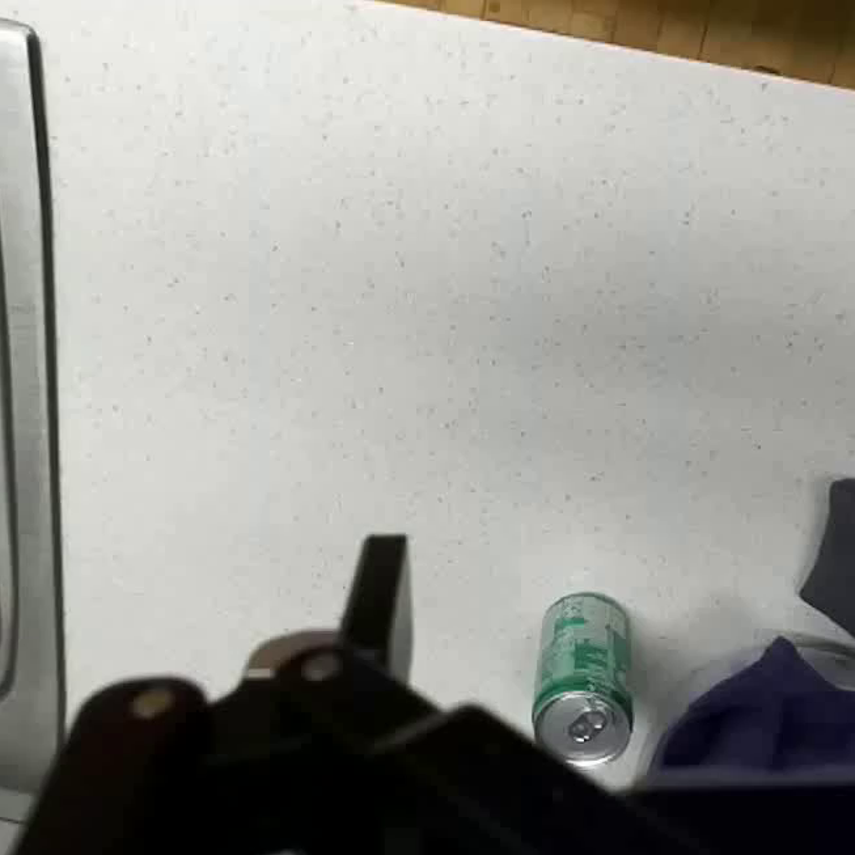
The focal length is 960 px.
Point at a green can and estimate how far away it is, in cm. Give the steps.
Position in the image: (580, 705)
Opposite edges: (537, 678), (627, 678)
Size in pixels = 627 - 537 = 90 px
Actual size ~ 5.1 cm
Depth = focal length * actual size / size in pixels = 960 * 5.1 / 90 = 54.4 cm
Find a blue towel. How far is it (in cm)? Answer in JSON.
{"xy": [773, 724], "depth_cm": 55.9}
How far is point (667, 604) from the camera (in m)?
0.601
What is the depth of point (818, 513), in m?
0.565
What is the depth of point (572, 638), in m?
0.570
